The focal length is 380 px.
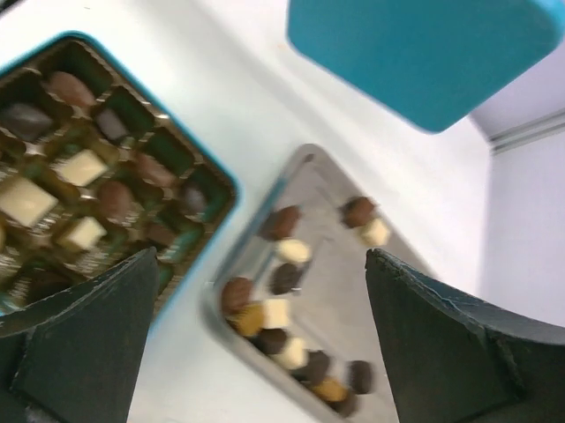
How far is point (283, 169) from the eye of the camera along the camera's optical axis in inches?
17.05

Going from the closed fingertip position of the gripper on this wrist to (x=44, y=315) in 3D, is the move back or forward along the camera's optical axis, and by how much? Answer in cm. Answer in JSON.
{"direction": "back", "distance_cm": 6.9}

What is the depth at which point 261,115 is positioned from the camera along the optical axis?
43.7cm

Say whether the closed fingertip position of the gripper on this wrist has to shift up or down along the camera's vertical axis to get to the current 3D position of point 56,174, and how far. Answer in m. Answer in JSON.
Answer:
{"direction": "up", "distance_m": 0.043}

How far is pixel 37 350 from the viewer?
6.8cm

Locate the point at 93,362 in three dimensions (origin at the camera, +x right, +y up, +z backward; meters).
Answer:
(-0.046, -0.037, -0.090)

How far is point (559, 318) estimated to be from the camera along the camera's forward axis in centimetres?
56.0

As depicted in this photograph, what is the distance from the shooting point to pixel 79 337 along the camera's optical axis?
0.272 ft

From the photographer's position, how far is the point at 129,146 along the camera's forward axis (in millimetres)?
302

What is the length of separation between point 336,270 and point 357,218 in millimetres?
71

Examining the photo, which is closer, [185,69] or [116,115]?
[116,115]

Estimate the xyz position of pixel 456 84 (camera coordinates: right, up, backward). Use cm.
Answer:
(12.9, 9.5, -28.8)

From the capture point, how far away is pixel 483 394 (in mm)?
71

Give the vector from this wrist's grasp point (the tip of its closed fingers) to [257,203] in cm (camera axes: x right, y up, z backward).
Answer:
(-1.8, 2.6, -25.5)

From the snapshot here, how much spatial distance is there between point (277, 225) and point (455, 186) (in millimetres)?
426

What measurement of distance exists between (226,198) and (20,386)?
0.266 m

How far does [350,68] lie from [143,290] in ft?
0.899

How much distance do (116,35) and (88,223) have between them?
0.194 metres

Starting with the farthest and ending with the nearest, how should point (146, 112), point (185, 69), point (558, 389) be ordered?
point (185, 69) → point (146, 112) → point (558, 389)

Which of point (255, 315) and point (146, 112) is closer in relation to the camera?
point (146, 112)

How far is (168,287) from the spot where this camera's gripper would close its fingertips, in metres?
0.149

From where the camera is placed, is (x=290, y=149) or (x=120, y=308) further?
(x=290, y=149)

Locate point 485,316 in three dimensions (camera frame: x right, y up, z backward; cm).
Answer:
(4.3, -2.2, -8.2)

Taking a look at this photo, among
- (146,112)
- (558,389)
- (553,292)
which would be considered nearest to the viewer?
(558,389)

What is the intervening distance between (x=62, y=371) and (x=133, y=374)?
46 mm

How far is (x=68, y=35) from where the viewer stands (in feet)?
0.870

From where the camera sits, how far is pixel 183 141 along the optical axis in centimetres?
30.9
